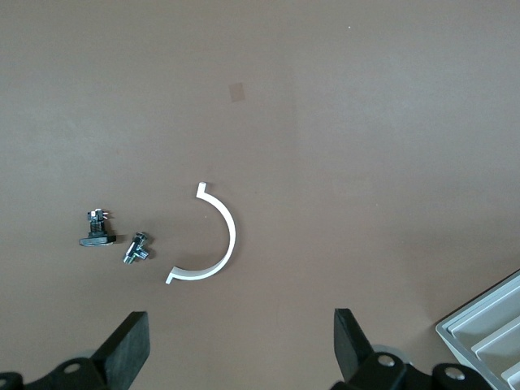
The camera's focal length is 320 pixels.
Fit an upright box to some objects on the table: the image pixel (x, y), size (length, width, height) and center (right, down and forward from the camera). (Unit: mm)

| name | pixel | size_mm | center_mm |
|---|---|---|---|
| small metal fitting | [98, 236] | [62, 57, 21] | [-292, 59, 567] |

